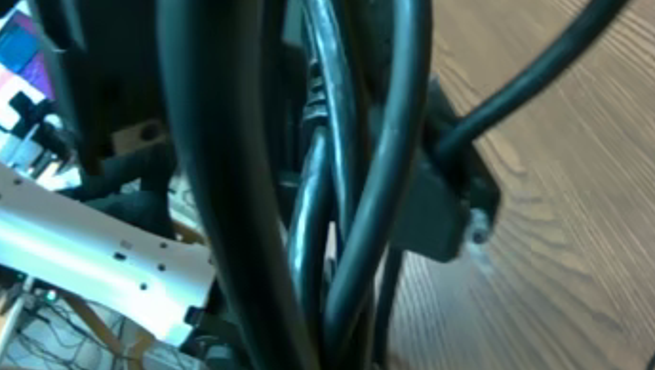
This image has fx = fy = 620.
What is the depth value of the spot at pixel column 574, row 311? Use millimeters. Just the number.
427
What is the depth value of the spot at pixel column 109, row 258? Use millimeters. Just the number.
421
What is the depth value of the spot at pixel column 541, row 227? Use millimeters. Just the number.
494
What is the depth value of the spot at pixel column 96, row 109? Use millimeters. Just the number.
154
